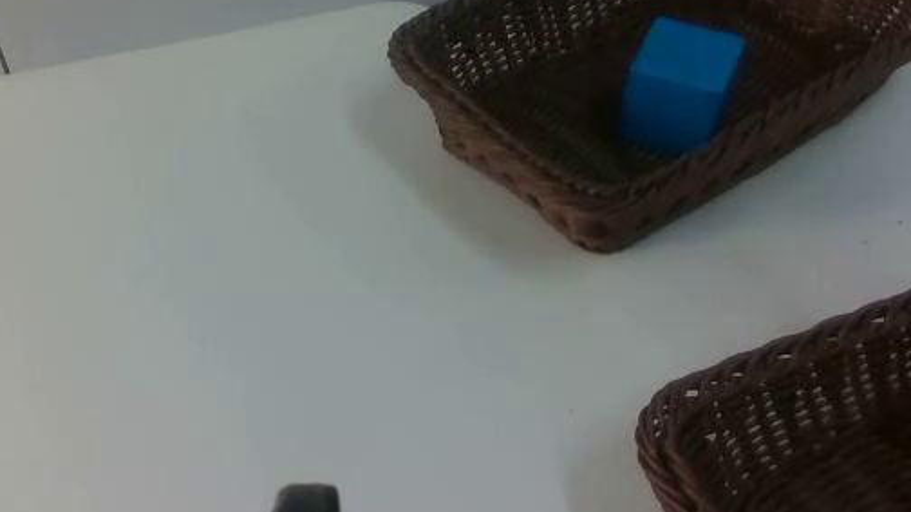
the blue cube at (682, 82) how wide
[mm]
~52 mm
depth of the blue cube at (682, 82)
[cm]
~58 cm
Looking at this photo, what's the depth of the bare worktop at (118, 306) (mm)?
~599 mm
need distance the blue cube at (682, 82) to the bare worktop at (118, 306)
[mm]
~322 mm
